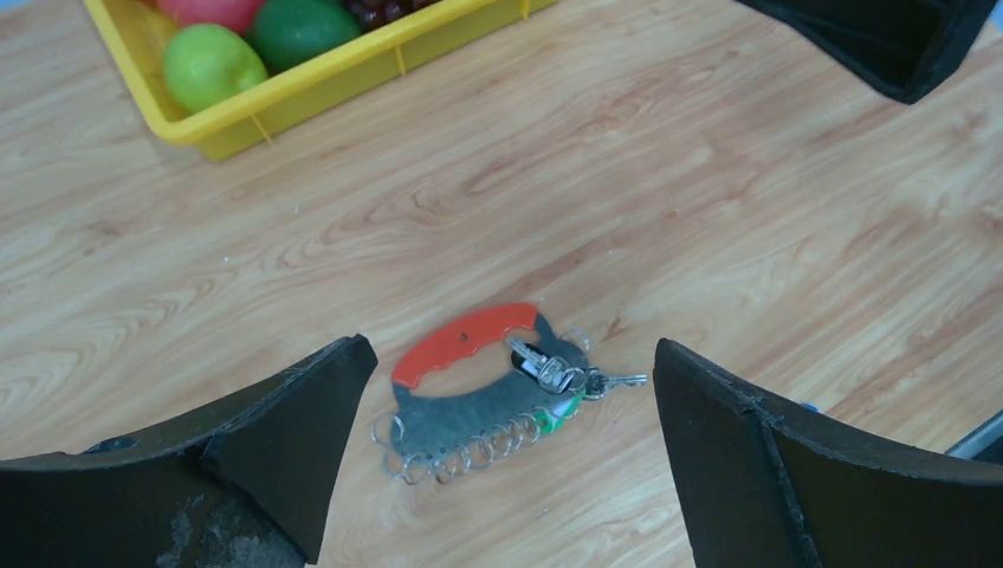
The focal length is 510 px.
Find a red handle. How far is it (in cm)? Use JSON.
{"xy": [478, 328], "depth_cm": 38.2}
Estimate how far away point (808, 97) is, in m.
0.465
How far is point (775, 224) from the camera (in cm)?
42.6
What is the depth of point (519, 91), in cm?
44.8
